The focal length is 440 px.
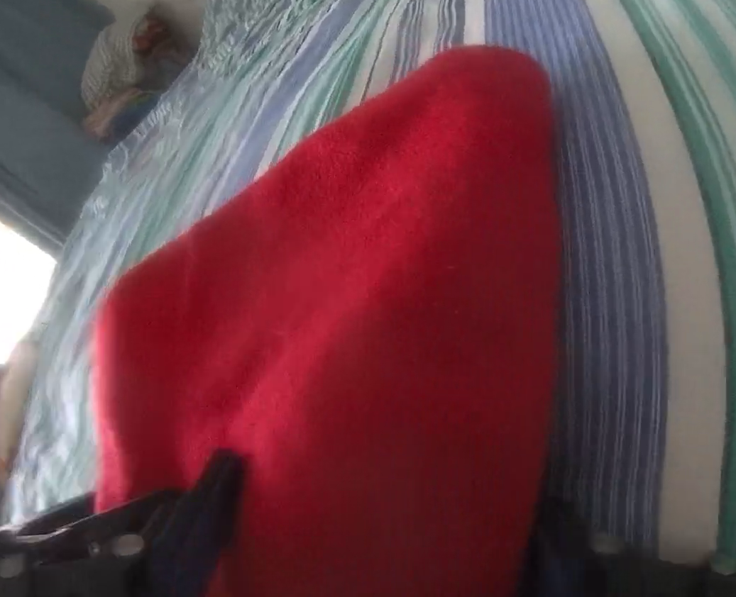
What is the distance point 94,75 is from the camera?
151.1cm

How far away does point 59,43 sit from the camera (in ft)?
4.813

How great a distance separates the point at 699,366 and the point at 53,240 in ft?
6.543

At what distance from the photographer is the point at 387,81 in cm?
20.3

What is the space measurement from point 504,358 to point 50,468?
0.411 metres

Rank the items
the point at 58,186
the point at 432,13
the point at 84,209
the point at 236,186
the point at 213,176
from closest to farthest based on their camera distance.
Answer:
the point at 432,13
the point at 236,186
the point at 213,176
the point at 84,209
the point at 58,186

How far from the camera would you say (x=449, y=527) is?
0.235 ft

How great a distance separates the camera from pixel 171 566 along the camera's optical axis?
63mm

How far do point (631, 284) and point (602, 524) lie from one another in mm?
53

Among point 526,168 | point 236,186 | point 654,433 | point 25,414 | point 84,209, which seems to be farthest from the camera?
point 84,209

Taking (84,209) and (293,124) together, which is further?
(84,209)

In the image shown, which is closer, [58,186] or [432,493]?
[432,493]

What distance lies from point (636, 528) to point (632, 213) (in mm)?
73

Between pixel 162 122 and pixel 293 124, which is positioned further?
pixel 162 122

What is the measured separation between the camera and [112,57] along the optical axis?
58.03 inches

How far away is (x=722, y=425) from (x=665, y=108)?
0.090m

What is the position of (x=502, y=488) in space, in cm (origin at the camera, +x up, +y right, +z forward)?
(-3.6, 2.6, 7.5)

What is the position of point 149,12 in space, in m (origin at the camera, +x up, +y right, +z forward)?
(1.397, -1.014, 1.552)

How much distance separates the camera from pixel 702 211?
0.266ft

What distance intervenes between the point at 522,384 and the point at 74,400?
383mm

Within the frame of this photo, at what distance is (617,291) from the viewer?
0.287 ft

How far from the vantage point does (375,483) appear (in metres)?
0.076

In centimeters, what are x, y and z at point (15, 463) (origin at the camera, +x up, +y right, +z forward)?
(-23.6, -54.3, 46.8)
